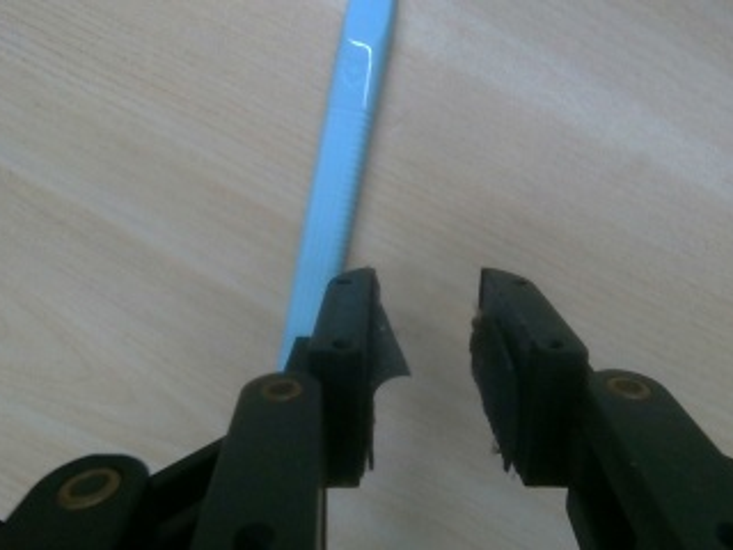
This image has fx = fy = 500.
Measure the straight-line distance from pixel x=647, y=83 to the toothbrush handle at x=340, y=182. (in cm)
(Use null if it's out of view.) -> 8.4 centimeters
